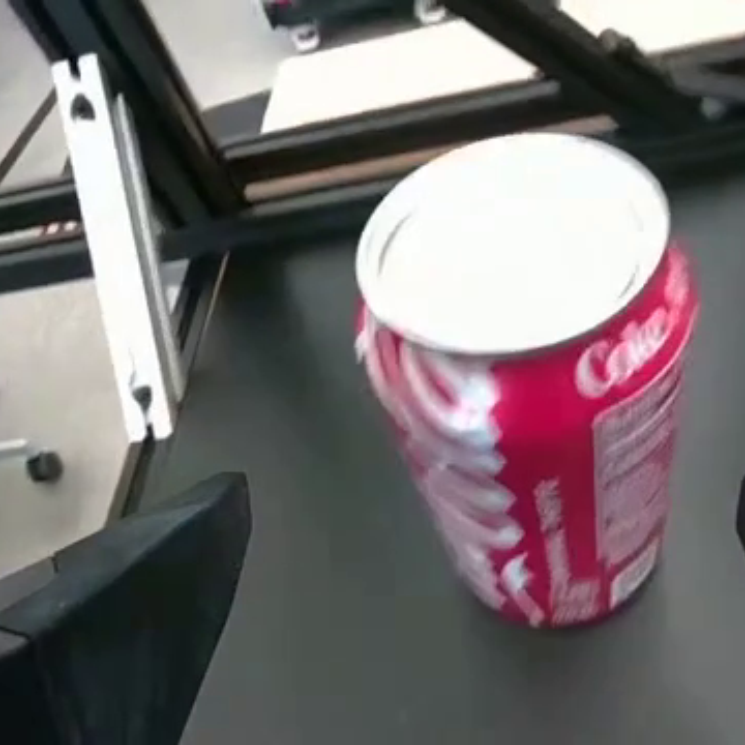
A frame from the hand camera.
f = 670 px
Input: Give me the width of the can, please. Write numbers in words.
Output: two inches
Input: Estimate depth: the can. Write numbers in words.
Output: four inches
